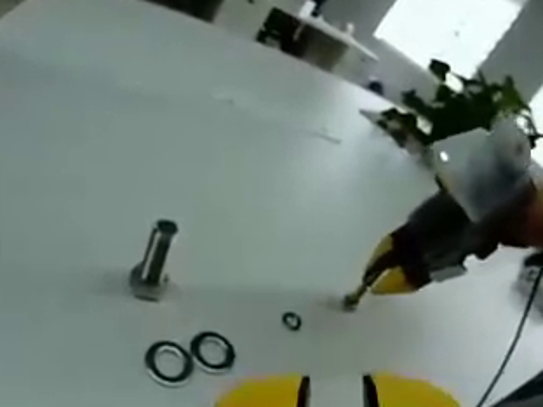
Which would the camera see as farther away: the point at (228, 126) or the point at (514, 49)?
The point at (514, 49).
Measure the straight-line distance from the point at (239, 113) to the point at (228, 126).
0.067 meters.
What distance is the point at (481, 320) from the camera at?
0.487 meters.
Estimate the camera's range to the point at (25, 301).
0.222 meters.
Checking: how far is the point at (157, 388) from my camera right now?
0.227 meters.
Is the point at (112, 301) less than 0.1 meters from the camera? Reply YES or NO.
NO.
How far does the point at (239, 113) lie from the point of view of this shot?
0.642 meters.
